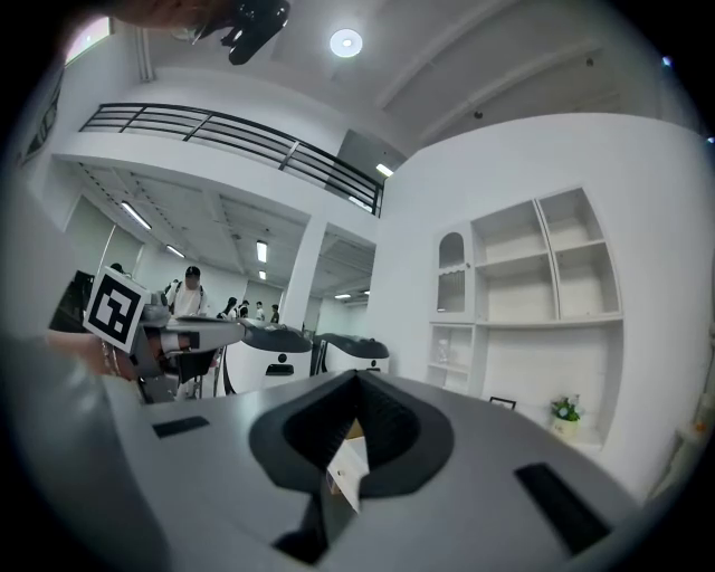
Query: At what distance from the camera does pixel (304, 265) appear?
Result: Roughly 183 centimeters
Query: Which is the more distant of pixel (401, 286) and pixel (439, 384)?
Result: Pixel (401, 286)
Query: pixel (313, 168) or pixel (241, 247) nearer to camera
Result: Pixel (313, 168)
Query: Give me the range from the camera to pixel (392, 220).
Result: Roughly 221 centimeters
Query: Please tell me the depth of pixel (305, 164) as seen from the camera.
Result: Roughly 220 centimeters
